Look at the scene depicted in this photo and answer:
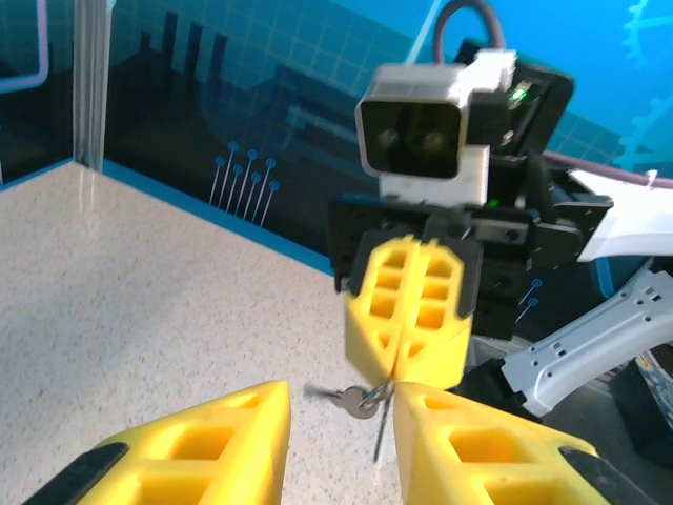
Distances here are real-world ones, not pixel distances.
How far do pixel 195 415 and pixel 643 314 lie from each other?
0.476 m

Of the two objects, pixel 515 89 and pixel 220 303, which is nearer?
pixel 515 89

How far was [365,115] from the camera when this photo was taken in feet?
0.551

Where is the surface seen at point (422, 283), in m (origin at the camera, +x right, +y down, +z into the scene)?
(0.035, 0.013, 0.166)

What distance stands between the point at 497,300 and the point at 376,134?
4.08 inches

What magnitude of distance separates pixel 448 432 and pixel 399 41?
0.641 meters

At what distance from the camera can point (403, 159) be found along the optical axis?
0.181m

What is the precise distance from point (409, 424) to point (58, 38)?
80.6 centimetres

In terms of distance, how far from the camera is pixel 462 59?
22.6 centimetres

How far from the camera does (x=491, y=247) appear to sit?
204 millimetres

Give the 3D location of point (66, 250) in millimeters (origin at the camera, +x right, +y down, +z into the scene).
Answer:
(-386, -1, 580)

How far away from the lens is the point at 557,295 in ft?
2.483

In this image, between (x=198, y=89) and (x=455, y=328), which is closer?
(x=455, y=328)

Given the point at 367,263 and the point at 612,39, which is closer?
the point at 367,263

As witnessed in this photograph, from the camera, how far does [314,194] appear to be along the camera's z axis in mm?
758

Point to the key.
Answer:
[360, 401]

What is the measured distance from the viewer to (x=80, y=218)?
2.104 feet

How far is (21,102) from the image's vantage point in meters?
0.624
